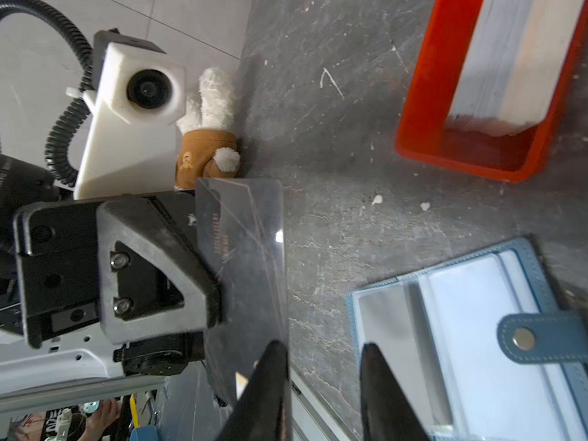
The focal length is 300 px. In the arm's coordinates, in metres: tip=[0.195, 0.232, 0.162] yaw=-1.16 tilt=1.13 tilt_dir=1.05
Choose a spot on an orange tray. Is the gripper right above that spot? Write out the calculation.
Orange tray: at (506, 157)
Spot straight below the gripper: (515, 326)
Offset right in the picture ~ 0.018 m, after correcting for the viewing angle (in raw pixels, the point is left of the landing spot)
Offset up in the picture ~ 0.096 m
Picture right, in the arm's axes = (cos(yaw), sin(yaw)) = (cos(-1.16), sin(-1.16)) = (0.399, -0.917)
Picture up, in the arm's axes = (-sin(yaw), cos(yaw)) = (0.917, 0.399)
Move = offset right * picture right + offset up * picture up = 0.018 * (0.399, -0.917) + 0.096 * (0.917, 0.399) = (0.095, 0.022) m
Target = tip + move = (0.195, 0.232) + (0.095, 0.022) = (0.290, 0.254) m
Length of the move = sqrt(0.095**2 + 0.022**2) = 0.098 m
Lined up (within 0.02 m)? 0.098 >= 0.02, so no
